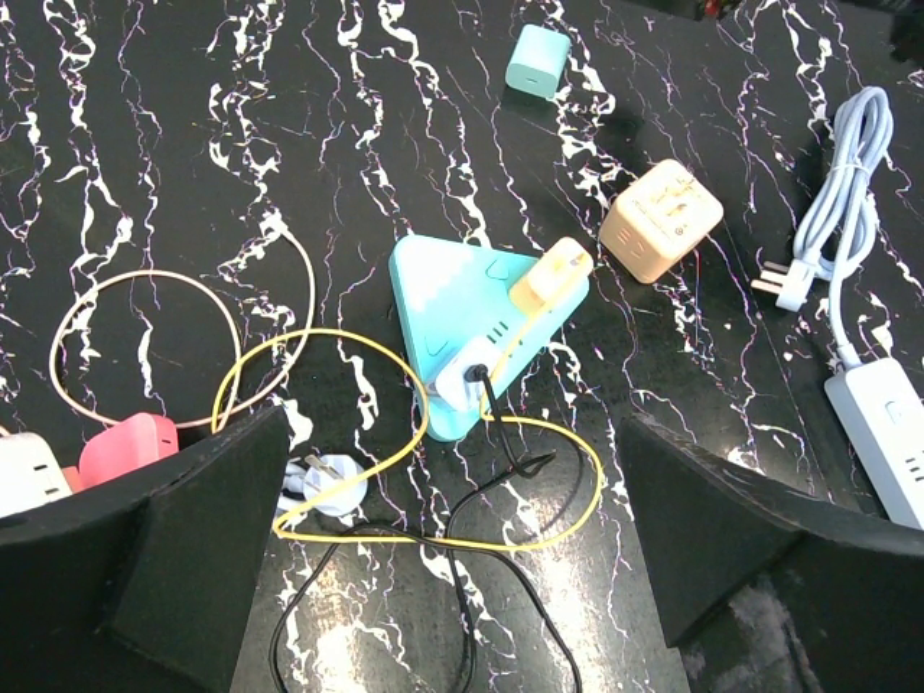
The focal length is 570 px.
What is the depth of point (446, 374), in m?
0.31
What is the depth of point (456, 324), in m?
0.36
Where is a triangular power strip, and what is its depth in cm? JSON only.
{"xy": [451, 285], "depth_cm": 36.6}
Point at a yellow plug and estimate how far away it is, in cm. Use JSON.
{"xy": [566, 263], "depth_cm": 33.5}
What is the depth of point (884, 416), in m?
0.38
